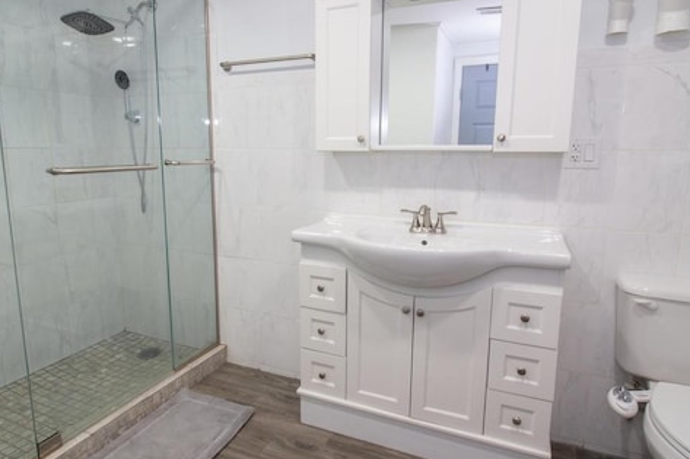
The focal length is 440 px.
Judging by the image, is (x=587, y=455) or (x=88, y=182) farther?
(x=88, y=182)

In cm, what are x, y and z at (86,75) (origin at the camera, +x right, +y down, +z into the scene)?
(-133, -79, 215)

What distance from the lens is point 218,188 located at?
2.39 meters

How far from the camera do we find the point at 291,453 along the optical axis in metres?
1.81

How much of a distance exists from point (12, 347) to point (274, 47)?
1.94 meters

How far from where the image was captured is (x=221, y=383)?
2323 mm

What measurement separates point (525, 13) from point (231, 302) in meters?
1.98

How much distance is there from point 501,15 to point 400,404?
1.55 metres

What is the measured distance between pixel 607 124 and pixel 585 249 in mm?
484

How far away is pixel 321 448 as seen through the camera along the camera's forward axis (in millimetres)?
1849

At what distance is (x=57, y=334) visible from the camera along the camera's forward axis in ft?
7.10

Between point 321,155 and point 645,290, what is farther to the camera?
point 321,155

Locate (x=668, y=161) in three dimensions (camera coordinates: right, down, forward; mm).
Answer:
(1163, -248, 1641)

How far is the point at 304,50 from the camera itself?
2073 millimetres

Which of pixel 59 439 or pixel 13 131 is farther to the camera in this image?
pixel 13 131

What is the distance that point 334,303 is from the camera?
182 centimetres

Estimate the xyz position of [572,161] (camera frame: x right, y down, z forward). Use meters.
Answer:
(0.88, -0.27, 1.74)

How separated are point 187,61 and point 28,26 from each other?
707mm

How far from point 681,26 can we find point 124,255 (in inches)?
104

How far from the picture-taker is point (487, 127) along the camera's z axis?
1749mm

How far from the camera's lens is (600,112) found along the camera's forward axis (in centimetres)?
168
